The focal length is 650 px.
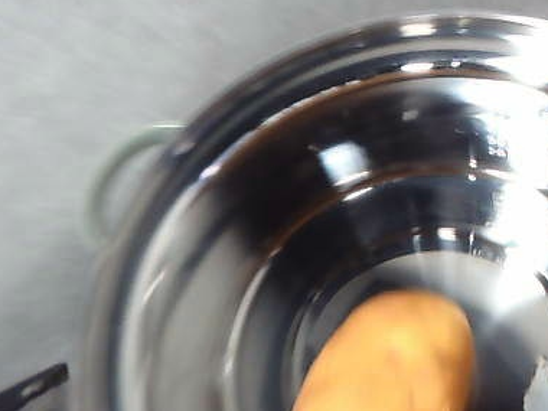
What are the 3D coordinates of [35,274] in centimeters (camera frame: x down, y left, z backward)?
(4.6, 15.7, -43.6)

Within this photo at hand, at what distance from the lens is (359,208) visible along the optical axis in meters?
0.31

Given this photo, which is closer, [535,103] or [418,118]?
[535,103]

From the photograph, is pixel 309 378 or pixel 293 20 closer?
pixel 309 378

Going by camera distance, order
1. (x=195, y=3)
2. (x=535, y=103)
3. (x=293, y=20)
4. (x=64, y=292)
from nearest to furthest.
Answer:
1. (x=535, y=103)
2. (x=64, y=292)
3. (x=293, y=20)
4. (x=195, y=3)

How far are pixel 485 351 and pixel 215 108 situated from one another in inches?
6.50

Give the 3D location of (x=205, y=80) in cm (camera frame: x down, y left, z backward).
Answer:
(-8.8, 4.8, -46.8)

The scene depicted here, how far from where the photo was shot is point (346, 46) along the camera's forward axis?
25.7 centimetres

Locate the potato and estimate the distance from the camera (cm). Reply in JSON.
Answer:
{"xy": [382, 403], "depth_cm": 22.4}

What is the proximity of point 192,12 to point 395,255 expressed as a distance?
27.5 centimetres

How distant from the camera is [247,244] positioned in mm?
286

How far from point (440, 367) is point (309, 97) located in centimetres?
11.7

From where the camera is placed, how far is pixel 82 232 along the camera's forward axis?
0.44 metres

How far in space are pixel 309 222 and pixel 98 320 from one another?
107mm

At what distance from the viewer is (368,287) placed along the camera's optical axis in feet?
1.06

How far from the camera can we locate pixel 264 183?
280 millimetres

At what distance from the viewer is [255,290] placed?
0.966 feet

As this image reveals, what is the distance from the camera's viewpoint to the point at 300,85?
26.4 cm
